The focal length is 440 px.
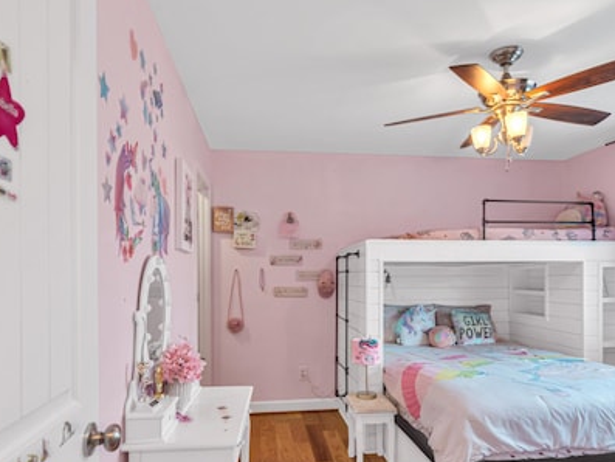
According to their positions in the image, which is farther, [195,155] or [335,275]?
[335,275]

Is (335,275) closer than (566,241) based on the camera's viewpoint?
No

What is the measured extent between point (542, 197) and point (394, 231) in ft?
5.28

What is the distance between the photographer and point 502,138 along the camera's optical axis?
2.35 m

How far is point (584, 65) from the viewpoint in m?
2.43

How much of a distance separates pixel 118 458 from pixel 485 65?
2.55 meters

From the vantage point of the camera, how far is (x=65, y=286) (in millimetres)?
813

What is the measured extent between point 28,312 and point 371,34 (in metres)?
1.97

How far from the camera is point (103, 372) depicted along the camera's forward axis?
135 centimetres

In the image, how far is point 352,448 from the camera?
2.94 metres

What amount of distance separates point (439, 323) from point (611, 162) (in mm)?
2042

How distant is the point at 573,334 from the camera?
3362 mm

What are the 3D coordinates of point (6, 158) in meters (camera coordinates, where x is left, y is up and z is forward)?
(0.42, 0.10, 0.65)

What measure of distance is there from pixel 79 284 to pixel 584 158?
4.55m

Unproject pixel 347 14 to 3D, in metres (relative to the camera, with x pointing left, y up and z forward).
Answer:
(-0.18, 0.94, 2.01)

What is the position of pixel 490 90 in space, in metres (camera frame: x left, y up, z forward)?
(-0.90, 0.68, 2.20)

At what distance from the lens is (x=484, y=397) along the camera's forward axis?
2092 millimetres

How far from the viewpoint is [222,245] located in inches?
159

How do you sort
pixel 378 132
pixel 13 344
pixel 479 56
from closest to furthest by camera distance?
1. pixel 13 344
2. pixel 479 56
3. pixel 378 132

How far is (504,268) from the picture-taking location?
4266 mm

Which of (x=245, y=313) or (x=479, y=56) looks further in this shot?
(x=245, y=313)

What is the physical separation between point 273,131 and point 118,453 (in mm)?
2641

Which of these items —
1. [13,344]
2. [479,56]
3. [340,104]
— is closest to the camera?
[13,344]
